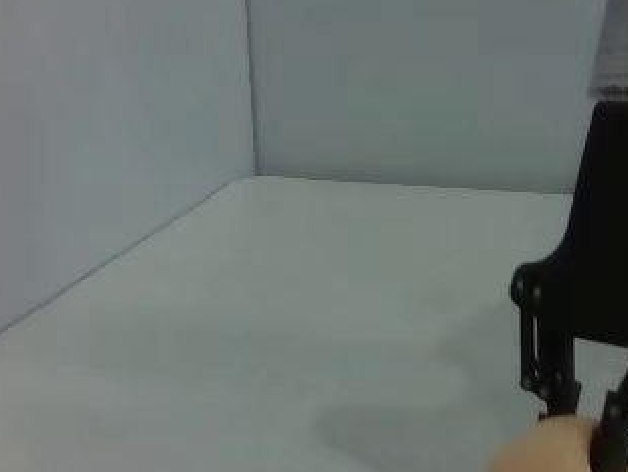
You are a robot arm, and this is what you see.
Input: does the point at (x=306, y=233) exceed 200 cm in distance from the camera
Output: No.
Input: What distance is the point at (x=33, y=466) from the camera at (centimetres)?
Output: About 55.7 cm.
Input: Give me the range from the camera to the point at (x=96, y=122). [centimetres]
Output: About 77.0 cm.
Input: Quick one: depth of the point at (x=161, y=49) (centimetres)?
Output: About 83.7 cm.
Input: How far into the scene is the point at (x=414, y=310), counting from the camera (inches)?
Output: About 28.2 in.
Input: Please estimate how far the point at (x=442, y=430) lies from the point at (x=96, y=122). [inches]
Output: About 12.5 in.
